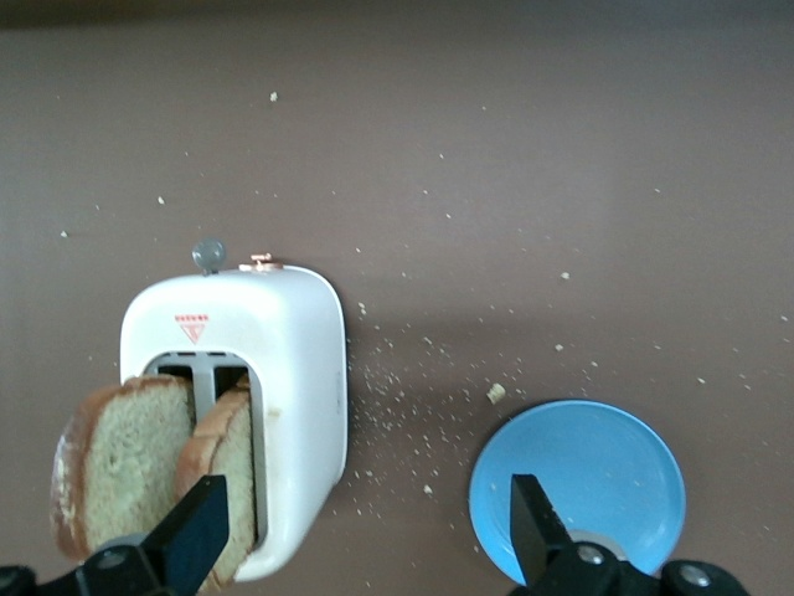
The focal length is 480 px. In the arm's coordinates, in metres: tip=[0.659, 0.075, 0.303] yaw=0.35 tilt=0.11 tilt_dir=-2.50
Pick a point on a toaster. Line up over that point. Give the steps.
Toaster: at (263, 319)
Going straight down, the gripper lands at: (426, 327)
Gap right in the image ≈ -0.101 m
Gap up in the image ≈ 0.034 m
Image right, in the arm's axes = (cos(yaw), sin(yaw)) = (cos(0.35), sin(0.35)) = (0.939, 0.343)
Image up, in the arm's axes = (-sin(yaw), cos(yaw)) = (-0.343, 0.939)
Move = gap right * image right + gap up * image up = -0.101 * (0.939, 0.343) + 0.034 * (-0.343, 0.939) = (-0.107, -0.003) m
Target = tip + move = (0.659, 0.075) + (-0.107, -0.003) = (0.552, 0.072) m
Distance to move = sqrt((-0.107)^2 + (-0.003)^2) = 0.107 m
Already lined up (within 0.02 m)? 0.107 >= 0.02, so no
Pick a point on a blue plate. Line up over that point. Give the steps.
Blue plate: at (608, 472)
Going straight down, the gripper lands at: (426, 327)
Gap right in the image ≈ 0.175 m
Gap up in the image ≈ -0.142 m
Image right, in the arm's axes = (cos(yaw), sin(yaw)) = (cos(0.35), sin(0.35)) = (0.939, 0.343)
Image up, in the arm's axes = (-sin(yaw), cos(yaw)) = (-0.343, 0.939)
Move = gap right * image right + gap up * image up = 0.175 * (0.939, 0.343) + (-0.142) * (-0.343, 0.939) = (0.213, -0.073) m
Target = tip + move = (0.659, 0.075) + (0.213, -0.073) = (0.872, 0.002) m
Distance to move = sqrt(0.213^2 + (-0.073)^2) = 0.225 m
Already lined up (within 0.02 m)? 0.225 >= 0.02, so no
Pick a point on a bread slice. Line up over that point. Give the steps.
Bread slice: at (122, 440)
Going straight down, the gripper lands at: (426, 327)
Gap right in the image ≈ -0.169 m
Gap up in the image ≈ -0.030 m
Image right, in the arm's axes = (cos(yaw), sin(yaw)) = (cos(0.35), sin(0.35)) = (0.939, 0.343)
Image up, in the arm's axes = (-sin(yaw), cos(yaw)) = (-0.343, 0.939)
Move = gap right * image right + gap up * image up = -0.169 * (0.939, 0.343) + (-0.030) * (-0.343, 0.939) = (-0.148, -0.086) m
Target = tip + move = (0.659, 0.075) + (-0.148, -0.086) = (0.511, -0.011) m
Distance to move = sqrt((-0.148)^2 + (-0.086)^2) = 0.171 m
Already lined up (within 0.02 m)? 0.171 >= 0.02, so no
